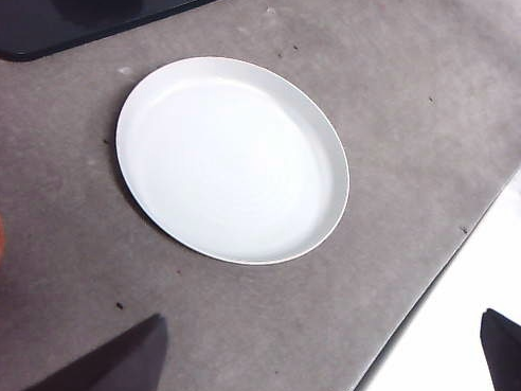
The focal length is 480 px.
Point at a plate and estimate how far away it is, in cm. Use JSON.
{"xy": [231, 160], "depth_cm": 39.2}
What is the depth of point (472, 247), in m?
0.48
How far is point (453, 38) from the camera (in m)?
0.63
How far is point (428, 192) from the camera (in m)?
0.48
